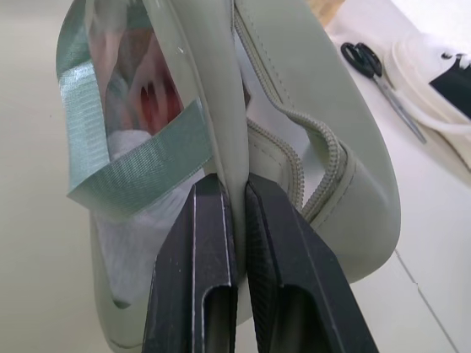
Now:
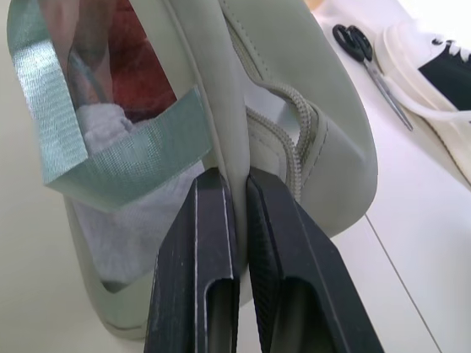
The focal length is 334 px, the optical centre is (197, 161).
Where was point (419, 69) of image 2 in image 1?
[431, 83]
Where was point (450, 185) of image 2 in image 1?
[470, 199]
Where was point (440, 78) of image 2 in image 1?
[452, 92]
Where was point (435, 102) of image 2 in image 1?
[448, 115]
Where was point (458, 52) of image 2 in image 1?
[469, 65]
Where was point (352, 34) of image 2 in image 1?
[360, 51]
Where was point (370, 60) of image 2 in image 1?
[380, 75]
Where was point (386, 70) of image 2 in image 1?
[396, 85]
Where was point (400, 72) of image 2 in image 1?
[411, 87]
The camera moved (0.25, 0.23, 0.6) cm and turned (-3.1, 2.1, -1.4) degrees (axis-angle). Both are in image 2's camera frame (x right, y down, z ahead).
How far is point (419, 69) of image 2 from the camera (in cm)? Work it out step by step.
Match in image 1: (431, 83)
Lens distortion: too large to triangulate
Depth ~ 39.2 cm
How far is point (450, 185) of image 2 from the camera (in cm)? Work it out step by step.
Match in image 1: (470, 199)
Lens distortion: too large to triangulate
Depth ~ 40.1 cm
